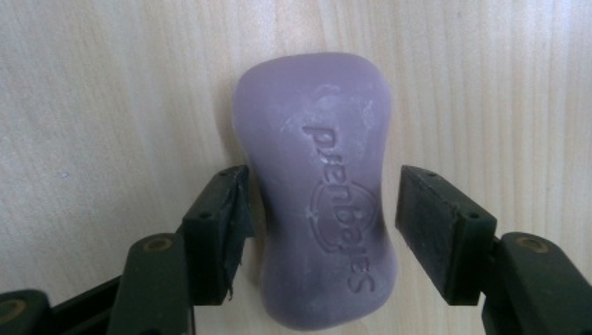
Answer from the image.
Query: Figure out whether point (254, 189) or point (522, 278) is nearer the camera.
Result: point (522, 278)
Query: Figure out whether point (27, 264) or point (288, 236) is nearer the camera.
Result: point (288, 236)
Query: how far away is point (522, 278) from point (27, 264)
I need it in inches.
Result: about 5.6 inches
Query: Is point (295, 293) at less than 7.9 inches from the camera? Answer yes or no.
Result: yes
Query: What is the direct line distance between point (355, 314) and point (288, 236), in inches?
Result: about 1.7 inches
Query: Quick check: how far is point (254, 189) from point (324, 105), in inches?
Result: about 1.4 inches
Query: For this image, determine the depth of point (355, 314). I need it in inches.
Result: about 3.9 inches
